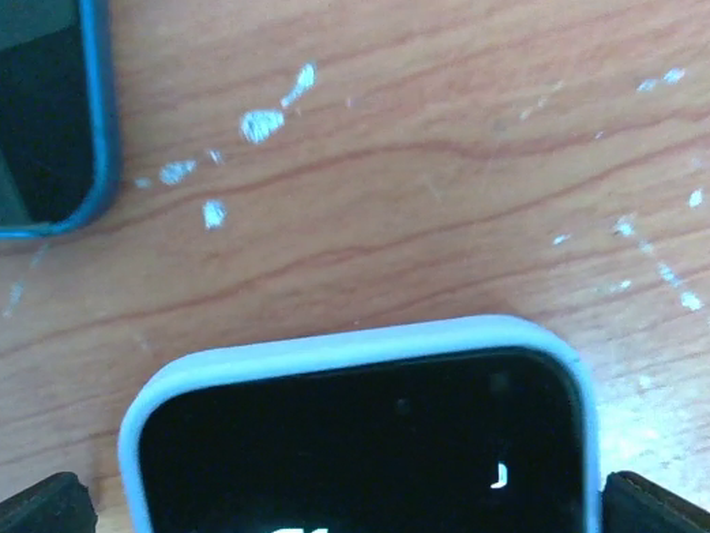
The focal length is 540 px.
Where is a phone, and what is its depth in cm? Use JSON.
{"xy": [395, 479], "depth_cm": 8.7}
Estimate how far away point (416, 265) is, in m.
0.091
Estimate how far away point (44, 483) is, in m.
0.085
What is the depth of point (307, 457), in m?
0.086
